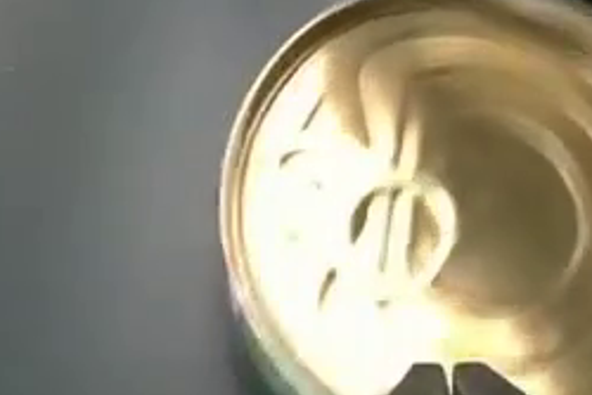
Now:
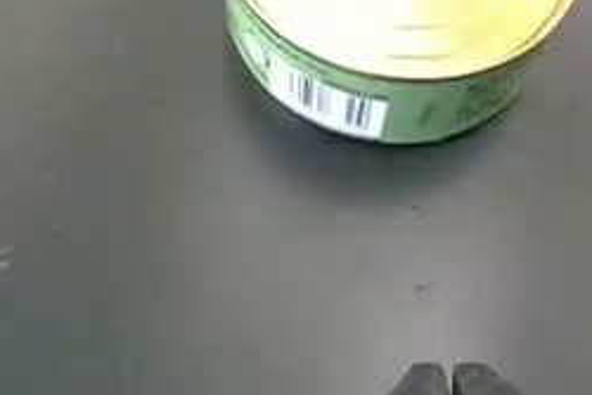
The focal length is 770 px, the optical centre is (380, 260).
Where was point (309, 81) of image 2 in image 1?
out of view
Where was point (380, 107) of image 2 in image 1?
out of view
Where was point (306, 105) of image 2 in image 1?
out of view
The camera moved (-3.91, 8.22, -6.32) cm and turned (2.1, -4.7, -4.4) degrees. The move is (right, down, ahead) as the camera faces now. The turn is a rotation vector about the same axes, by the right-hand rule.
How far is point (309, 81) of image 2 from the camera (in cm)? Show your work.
Same point in image 1: out of view, so can't triangulate
Estimated depth ≈ 17.0 cm
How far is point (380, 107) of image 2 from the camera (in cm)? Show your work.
Same point in image 1: out of view, so can't triangulate
Estimated depth ≈ 17.2 cm
